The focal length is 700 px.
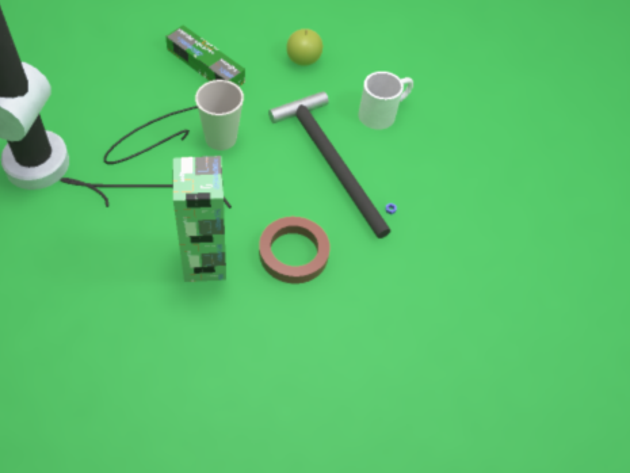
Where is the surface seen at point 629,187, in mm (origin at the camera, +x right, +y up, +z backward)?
(524, 84, -1267)

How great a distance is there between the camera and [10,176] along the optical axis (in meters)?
1.14

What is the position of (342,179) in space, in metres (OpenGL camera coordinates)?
(0.044, 0.096, -1.203)

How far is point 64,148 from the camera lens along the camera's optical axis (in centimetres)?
117.2

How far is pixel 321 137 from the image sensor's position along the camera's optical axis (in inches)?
48.87

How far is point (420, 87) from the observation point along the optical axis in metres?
1.36

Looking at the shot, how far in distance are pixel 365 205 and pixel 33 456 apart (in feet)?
2.07

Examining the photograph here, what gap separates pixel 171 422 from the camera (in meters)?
0.97

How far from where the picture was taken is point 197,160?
37.22 inches

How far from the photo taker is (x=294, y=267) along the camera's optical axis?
43.13 inches

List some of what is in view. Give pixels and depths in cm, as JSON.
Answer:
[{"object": "cup", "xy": [220, 102], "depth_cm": 122.2}, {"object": "hammer", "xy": [331, 156], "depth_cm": 122.2}, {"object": "box", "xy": [199, 217], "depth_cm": 94.6}, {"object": "mug", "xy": [382, 109], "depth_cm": 125.1}]

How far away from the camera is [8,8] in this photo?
4.598 feet
